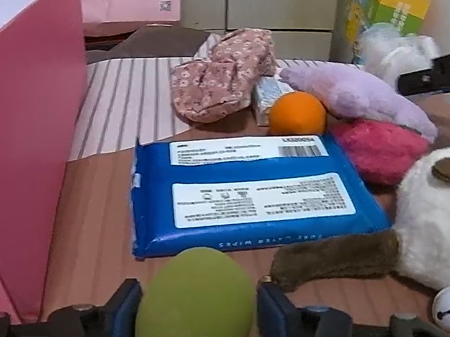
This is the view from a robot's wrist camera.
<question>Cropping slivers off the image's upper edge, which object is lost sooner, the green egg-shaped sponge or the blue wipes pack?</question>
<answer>the blue wipes pack</answer>
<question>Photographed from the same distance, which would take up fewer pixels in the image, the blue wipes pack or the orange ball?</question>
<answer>the orange ball</answer>
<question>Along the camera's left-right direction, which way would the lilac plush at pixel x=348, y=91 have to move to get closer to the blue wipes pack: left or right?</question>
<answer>left</answer>
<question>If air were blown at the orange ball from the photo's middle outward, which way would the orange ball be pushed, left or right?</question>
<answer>right</answer>
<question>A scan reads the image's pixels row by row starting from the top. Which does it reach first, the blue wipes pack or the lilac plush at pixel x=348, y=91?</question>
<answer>the lilac plush</answer>
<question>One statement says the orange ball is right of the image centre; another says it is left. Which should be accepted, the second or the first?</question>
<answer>the first</answer>
